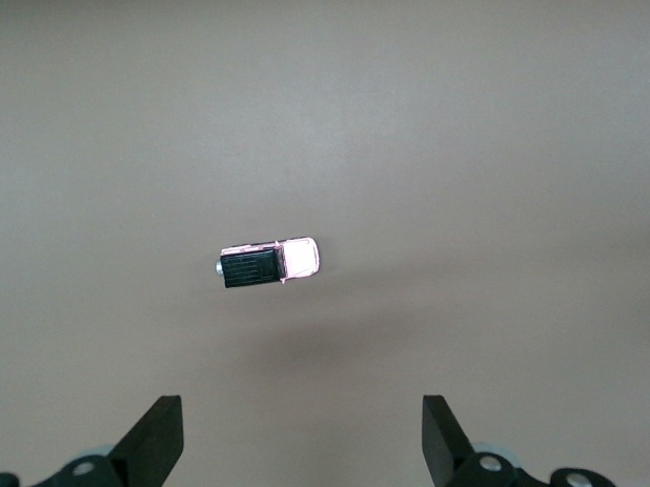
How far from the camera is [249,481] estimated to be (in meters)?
0.601

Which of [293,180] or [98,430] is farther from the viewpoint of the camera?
[98,430]

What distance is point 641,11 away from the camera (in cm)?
51.6

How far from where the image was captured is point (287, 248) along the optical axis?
0.524 m

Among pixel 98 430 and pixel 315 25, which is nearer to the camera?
pixel 315 25

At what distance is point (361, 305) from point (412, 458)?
24.8cm

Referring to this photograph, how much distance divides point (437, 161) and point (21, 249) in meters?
0.575

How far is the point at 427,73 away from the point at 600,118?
0.780 feet

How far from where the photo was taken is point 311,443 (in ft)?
1.946

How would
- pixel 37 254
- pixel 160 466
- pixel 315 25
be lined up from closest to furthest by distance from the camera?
1. pixel 160 466
2. pixel 315 25
3. pixel 37 254

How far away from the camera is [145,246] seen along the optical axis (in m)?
0.556

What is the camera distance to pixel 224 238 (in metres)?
0.555

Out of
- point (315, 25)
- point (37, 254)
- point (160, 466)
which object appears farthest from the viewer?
point (37, 254)

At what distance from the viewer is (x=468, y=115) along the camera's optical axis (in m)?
0.532

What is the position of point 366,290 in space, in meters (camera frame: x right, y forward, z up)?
(0.058, 0.564, -0.066)

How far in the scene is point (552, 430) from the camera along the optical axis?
59.1 centimetres

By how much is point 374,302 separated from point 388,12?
0.378 metres

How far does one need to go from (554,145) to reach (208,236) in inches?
18.86

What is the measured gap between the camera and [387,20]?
51.7cm

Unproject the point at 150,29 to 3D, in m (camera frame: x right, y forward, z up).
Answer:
(-0.220, 0.518, 0.270)

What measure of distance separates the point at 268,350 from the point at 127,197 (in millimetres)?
284

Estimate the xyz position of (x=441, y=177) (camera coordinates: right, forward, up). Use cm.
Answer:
(15.5, 54.3, 8.8)

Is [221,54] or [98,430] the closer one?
[221,54]
